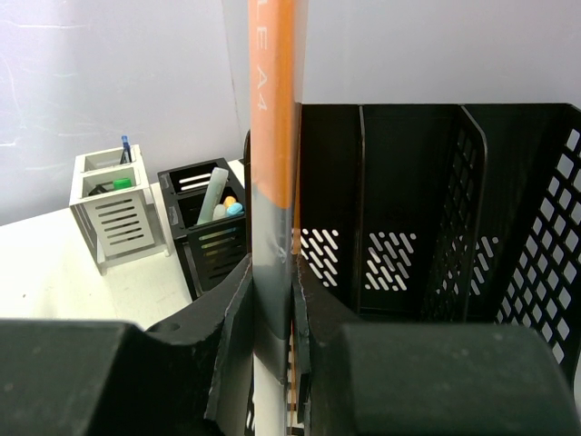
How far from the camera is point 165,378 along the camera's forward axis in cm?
4.6

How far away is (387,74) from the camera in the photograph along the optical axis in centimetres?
43.1

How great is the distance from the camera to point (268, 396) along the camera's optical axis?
123mm

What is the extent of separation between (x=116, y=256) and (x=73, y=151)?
0.306m

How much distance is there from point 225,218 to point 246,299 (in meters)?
0.340

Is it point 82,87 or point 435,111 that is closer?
point 435,111

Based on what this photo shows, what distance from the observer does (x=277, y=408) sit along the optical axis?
0.403 ft

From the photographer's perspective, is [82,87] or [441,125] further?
[82,87]

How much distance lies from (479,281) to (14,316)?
0.607 metres

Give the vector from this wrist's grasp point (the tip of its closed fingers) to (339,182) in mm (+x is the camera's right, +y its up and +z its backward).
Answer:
(53, 56, -193)

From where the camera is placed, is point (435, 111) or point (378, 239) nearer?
point (435, 111)

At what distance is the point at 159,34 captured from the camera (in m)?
0.700

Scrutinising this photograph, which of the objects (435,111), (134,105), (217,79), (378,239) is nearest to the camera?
(435,111)

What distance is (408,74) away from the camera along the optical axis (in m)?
0.403

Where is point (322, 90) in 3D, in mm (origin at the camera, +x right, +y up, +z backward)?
(50, 207, -554)

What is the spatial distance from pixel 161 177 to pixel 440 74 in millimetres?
399

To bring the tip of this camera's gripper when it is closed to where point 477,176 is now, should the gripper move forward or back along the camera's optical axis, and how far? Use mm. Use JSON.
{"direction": "forward", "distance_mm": 116}

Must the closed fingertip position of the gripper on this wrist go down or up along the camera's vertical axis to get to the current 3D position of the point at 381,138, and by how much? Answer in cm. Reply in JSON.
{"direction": "up", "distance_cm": 9.2}

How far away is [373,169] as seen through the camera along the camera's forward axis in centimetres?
33.3

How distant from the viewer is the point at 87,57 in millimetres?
661

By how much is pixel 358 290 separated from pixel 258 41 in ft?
0.969

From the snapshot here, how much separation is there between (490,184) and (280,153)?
0.966 ft

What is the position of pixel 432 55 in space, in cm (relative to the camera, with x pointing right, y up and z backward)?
(14.8, 17.5, -36.9)

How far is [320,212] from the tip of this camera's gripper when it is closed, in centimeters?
21.7

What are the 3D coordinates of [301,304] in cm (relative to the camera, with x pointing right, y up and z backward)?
(0.3, -2.1, -9.2)

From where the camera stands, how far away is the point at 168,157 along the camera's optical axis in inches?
32.68

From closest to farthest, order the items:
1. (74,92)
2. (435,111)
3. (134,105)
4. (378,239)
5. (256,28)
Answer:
(256,28) < (435,111) < (378,239) < (74,92) < (134,105)
